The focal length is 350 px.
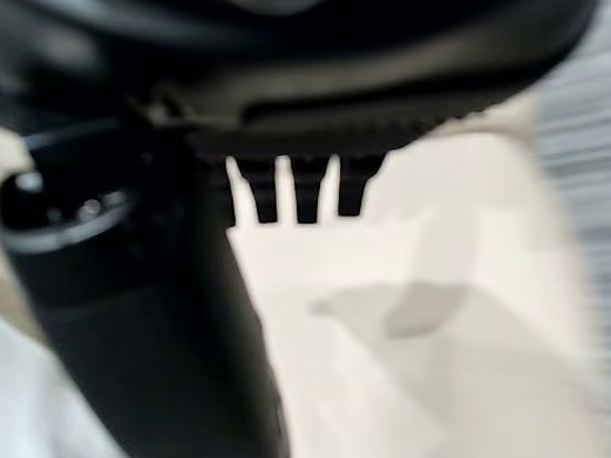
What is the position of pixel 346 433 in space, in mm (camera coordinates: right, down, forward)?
(27, 136, 238)

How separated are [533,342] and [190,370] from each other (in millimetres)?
251

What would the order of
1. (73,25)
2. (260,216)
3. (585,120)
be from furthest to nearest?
(585,120)
(260,216)
(73,25)

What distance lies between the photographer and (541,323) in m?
0.251

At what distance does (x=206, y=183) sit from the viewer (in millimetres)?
79

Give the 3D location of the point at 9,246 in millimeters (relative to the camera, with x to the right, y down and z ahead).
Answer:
(-51, 3, 60)

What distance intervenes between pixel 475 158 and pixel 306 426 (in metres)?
0.245

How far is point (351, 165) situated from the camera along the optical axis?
11.4 centimetres

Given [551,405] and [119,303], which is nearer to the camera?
[119,303]

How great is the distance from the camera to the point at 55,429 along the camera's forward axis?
0.301 meters

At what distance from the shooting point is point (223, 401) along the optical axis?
0.293 ft

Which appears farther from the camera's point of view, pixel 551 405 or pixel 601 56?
pixel 601 56

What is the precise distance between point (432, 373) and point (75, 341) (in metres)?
0.217

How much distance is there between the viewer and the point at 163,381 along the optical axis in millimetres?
80

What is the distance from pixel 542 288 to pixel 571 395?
2.93 inches

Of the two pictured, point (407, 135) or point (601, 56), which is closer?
point (407, 135)

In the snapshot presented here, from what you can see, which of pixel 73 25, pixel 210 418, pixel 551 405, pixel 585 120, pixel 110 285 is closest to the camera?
pixel 73 25

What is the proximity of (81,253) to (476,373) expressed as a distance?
0.241m

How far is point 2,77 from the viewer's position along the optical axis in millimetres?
51

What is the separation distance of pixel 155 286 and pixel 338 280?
224 millimetres

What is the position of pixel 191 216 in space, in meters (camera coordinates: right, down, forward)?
(-0.024, -0.003, 0.074)

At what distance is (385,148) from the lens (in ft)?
0.258

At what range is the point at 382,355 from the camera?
0.806 feet
